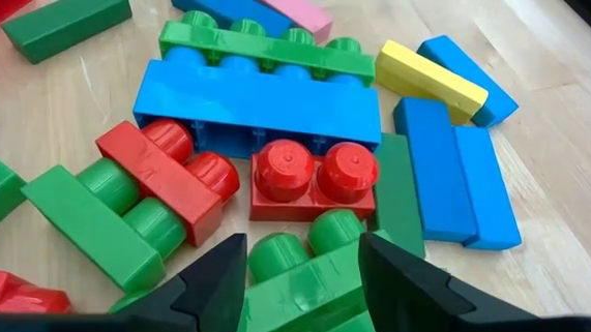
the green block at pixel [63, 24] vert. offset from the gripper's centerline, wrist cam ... 7.9 cm up
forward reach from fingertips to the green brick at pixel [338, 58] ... 11.8 cm
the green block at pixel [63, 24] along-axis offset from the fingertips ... 13.4 cm
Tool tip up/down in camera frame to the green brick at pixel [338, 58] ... Up
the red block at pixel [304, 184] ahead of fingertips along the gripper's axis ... 5.1 cm
